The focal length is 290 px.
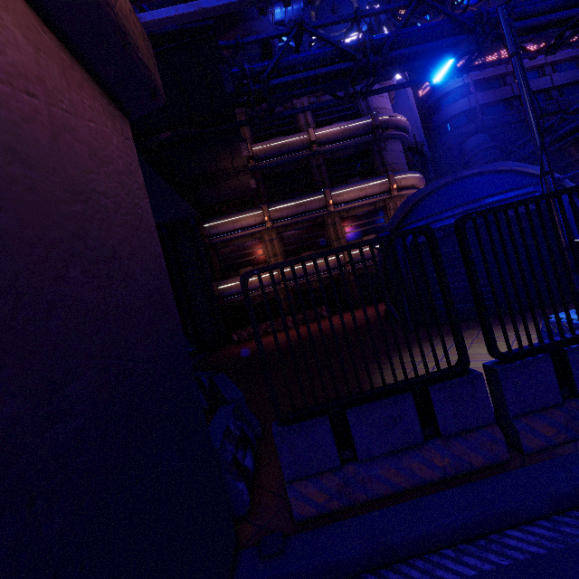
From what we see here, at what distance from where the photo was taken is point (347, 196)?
862 inches

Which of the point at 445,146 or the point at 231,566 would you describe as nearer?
the point at 231,566

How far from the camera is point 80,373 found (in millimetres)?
1488

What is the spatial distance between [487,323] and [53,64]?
15.2ft

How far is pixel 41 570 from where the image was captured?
1055 mm

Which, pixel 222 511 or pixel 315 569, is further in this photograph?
pixel 222 511

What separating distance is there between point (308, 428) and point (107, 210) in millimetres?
2885

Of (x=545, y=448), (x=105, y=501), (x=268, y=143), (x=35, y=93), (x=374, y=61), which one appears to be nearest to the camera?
(x=105, y=501)

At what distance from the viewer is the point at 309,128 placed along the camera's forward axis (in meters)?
21.7

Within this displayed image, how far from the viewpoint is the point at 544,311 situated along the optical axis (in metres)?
3.49

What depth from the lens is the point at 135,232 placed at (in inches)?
101

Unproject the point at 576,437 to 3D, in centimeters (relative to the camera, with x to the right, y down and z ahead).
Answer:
(325, 167, 328)

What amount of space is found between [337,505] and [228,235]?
20.3 metres

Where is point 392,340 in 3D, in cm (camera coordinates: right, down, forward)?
(349, 174, 985)

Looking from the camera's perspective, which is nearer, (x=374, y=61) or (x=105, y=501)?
(x=105, y=501)

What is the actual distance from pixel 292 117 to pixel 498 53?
30.1 meters

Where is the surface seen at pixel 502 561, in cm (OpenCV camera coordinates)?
(174, 222, 236)

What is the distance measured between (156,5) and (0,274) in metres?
28.0

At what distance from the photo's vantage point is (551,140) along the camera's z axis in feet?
78.1

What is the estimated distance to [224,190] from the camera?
62.9 feet

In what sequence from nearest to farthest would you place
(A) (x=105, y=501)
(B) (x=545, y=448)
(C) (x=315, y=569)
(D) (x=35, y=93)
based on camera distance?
(A) (x=105, y=501), (D) (x=35, y=93), (C) (x=315, y=569), (B) (x=545, y=448)

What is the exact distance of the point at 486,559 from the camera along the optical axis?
2410 mm

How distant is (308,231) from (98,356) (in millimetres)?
22012
